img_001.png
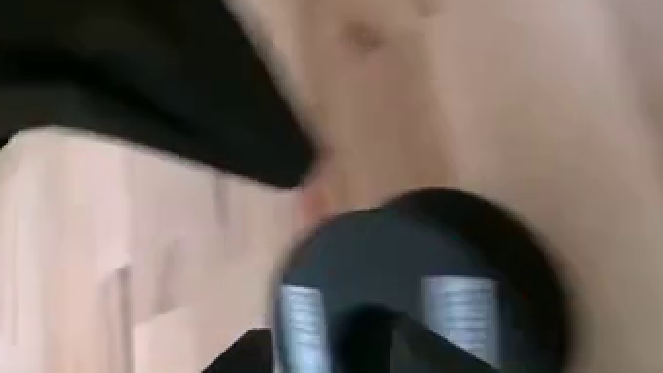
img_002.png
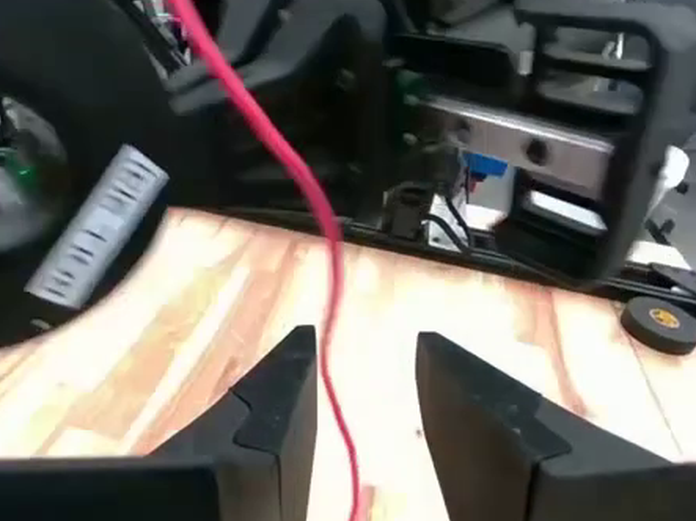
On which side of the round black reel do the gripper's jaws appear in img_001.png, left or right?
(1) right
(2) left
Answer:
2
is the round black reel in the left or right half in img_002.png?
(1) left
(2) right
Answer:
1
